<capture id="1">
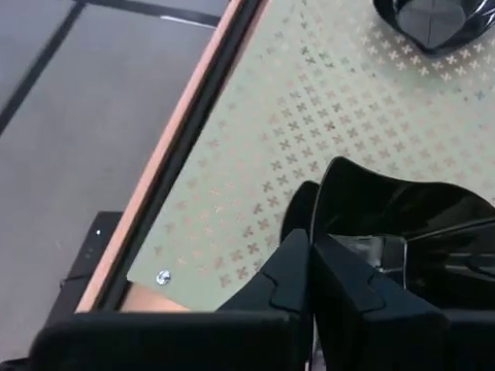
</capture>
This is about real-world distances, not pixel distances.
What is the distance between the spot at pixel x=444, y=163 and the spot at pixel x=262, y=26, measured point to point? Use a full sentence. Going straight from the spot at pixel x=444, y=163 to the spot at pixel x=262, y=26 covers 17.5 cm.
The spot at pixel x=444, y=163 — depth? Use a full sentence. Seen from the camera, the spot at pixel x=444, y=163 lies at a depth of 20.2 cm.
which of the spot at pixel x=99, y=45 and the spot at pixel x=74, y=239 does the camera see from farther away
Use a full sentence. Between the spot at pixel x=74, y=239 and the spot at pixel x=99, y=45, the one that lies farther from the camera is the spot at pixel x=99, y=45.
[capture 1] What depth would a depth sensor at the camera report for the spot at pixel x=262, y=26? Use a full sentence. In camera coordinates, the spot at pixel x=262, y=26 has a depth of 27.1 cm.
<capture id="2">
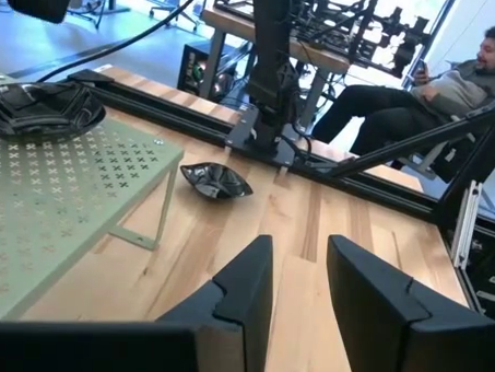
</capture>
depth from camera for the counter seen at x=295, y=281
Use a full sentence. The z-distance from the camera to the counter seen at x=295, y=281 is 43.1 cm.
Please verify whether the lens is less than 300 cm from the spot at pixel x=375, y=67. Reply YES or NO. YES
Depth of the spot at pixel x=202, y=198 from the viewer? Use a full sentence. The camera is separated from the spot at pixel x=202, y=198 by 51.7 cm.
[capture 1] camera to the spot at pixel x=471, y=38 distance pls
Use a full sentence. The camera sees the spot at pixel x=471, y=38 at a depth of 21.7 cm.
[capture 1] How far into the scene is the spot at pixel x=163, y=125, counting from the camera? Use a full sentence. The spot at pixel x=163, y=125 has a depth from the camera of 152.0 cm.
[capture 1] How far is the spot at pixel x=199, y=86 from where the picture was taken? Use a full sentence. The camera sees the spot at pixel x=199, y=86 at a depth of 41.1 cm.
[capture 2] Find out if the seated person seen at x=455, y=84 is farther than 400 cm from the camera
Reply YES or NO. NO
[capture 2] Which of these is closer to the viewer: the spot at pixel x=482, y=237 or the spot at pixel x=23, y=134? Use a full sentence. Between the spot at pixel x=482, y=237 and the spot at pixel x=23, y=134, the one more in the foreground is the spot at pixel x=23, y=134.
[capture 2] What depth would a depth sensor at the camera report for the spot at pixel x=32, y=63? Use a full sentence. The distance from the camera to the spot at pixel x=32, y=63 is 275.9 cm.
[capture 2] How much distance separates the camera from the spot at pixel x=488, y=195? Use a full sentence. Relative to the camera, the spot at pixel x=488, y=195 sits at a depth of 295.1 cm.
